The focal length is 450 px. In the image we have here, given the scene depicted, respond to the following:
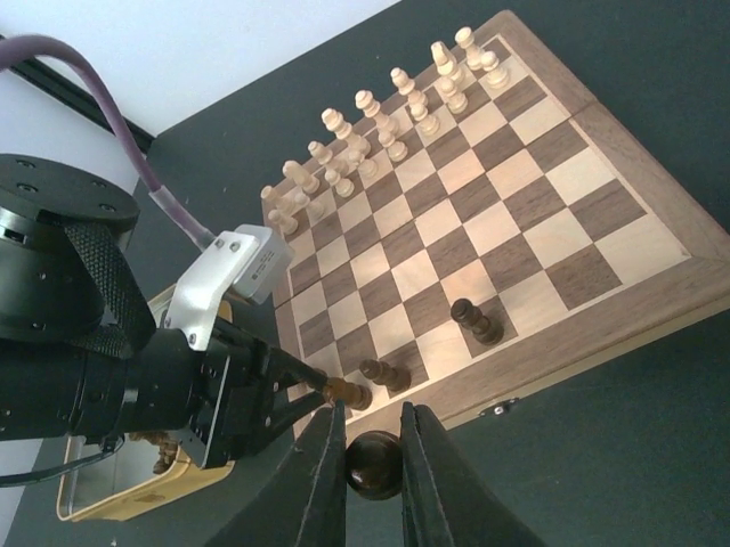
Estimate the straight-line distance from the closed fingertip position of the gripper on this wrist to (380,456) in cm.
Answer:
1.3

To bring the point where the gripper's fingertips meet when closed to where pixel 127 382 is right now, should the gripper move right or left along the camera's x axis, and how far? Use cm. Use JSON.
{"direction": "left", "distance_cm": 11.4}

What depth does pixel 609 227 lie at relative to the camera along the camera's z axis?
0.250m

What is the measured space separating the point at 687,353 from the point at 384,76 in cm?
37.8

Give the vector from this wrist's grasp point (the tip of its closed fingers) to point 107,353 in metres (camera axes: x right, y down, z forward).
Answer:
(-0.122, 0.004, 0.113)

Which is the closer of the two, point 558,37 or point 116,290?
point 116,290

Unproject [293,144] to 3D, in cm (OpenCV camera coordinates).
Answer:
(-7.8, -15.4, 52.4)

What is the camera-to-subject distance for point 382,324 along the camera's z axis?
31.6cm

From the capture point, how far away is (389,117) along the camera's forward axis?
0.381 metres

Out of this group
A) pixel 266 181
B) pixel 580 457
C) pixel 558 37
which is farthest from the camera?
pixel 266 181

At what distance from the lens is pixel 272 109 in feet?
1.932

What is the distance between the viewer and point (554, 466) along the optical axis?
0.795ft

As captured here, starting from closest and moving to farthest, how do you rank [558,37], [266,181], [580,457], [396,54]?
[580,457]
[558,37]
[396,54]
[266,181]

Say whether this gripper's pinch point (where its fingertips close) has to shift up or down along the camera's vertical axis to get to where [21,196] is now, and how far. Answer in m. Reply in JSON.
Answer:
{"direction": "up", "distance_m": 0.061}

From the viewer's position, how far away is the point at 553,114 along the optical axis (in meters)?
0.300

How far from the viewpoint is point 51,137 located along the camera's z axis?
73.4 cm

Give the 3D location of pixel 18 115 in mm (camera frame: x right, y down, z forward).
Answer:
(-540, -252, 698)

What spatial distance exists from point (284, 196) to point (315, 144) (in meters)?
0.076

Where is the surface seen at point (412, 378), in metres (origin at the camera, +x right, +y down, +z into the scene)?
(0.033, 0.067, 0.287)

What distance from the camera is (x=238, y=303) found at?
1.521ft

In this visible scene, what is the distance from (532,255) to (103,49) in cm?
72.1

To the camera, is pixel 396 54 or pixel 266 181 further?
pixel 266 181

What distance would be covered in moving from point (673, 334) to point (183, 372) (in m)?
0.259

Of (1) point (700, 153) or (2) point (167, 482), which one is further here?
(2) point (167, 482)

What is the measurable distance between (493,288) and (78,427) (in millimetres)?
234

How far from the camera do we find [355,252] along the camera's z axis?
35.8cm

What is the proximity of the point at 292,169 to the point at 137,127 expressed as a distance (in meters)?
0.589
